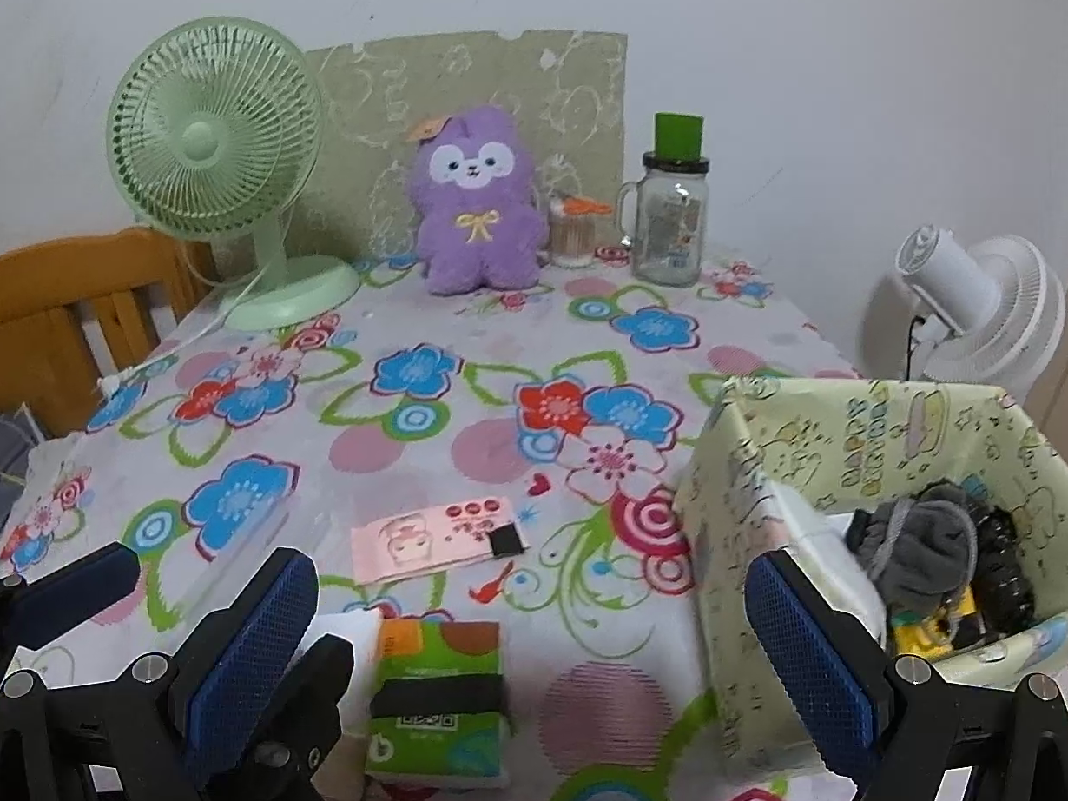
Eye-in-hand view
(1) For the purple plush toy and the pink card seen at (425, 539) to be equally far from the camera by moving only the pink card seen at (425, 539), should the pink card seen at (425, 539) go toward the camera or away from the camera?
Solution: Away from the camera.
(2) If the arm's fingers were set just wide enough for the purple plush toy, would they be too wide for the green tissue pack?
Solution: Yes.
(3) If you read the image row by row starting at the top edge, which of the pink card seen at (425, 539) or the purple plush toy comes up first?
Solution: The purple plush toy.
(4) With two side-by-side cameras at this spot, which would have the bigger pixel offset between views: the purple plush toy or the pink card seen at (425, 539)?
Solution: The pink card.
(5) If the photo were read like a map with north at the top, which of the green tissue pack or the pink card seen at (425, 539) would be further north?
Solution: The pink card.
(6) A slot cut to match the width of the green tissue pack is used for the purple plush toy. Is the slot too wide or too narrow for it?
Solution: Too narrow.
